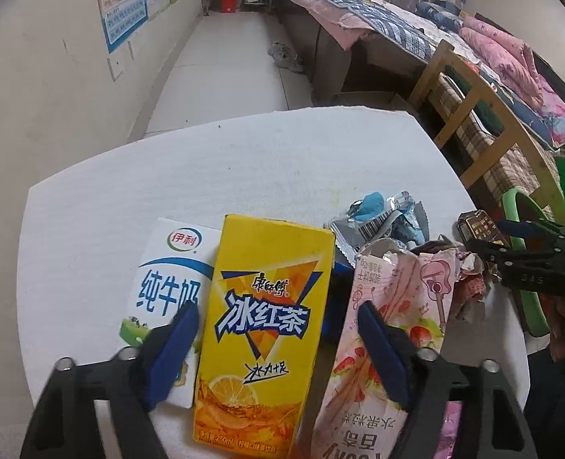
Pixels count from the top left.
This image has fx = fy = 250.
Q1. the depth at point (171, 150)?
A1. around 8.6 in

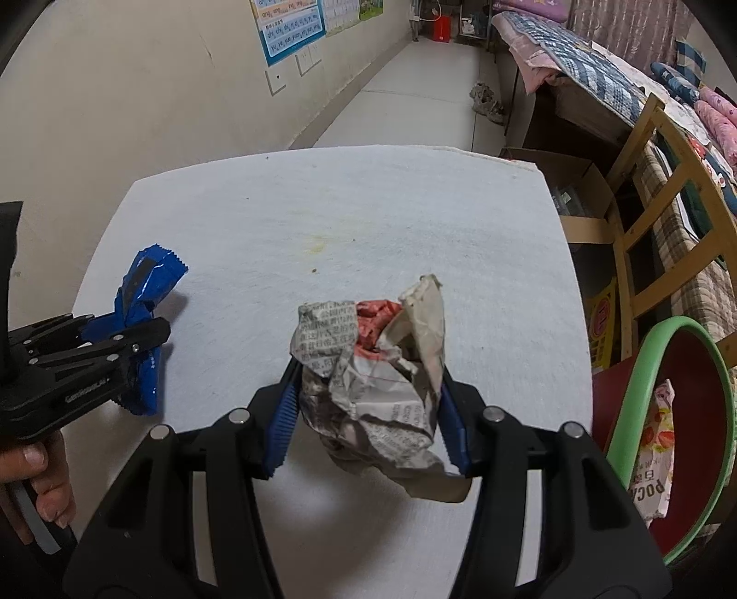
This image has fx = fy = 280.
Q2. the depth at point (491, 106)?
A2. around 38.6 in

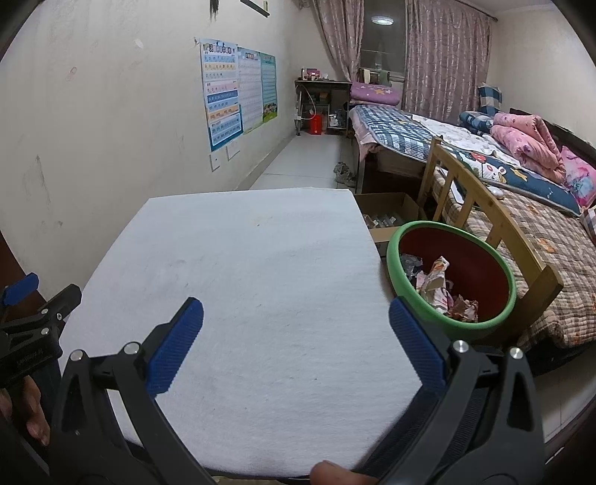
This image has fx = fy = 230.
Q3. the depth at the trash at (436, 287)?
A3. around 12.0 in

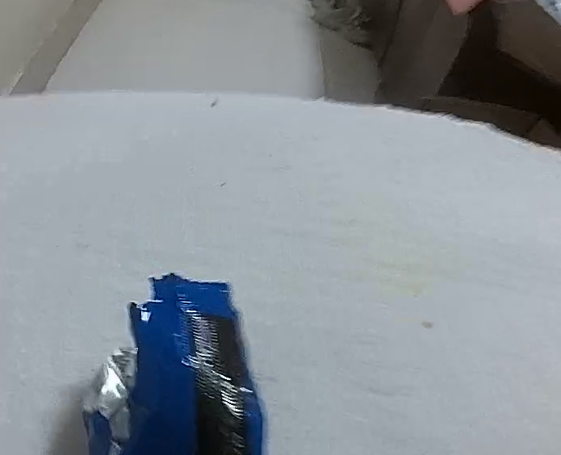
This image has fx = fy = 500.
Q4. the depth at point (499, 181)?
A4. around 11.8 in

